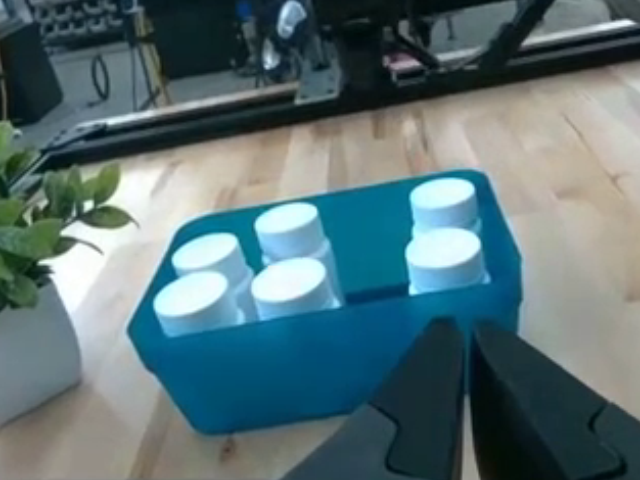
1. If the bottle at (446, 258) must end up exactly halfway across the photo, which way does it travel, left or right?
left
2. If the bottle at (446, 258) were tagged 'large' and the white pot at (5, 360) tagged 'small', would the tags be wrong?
yes
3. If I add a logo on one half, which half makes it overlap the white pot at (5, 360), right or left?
left
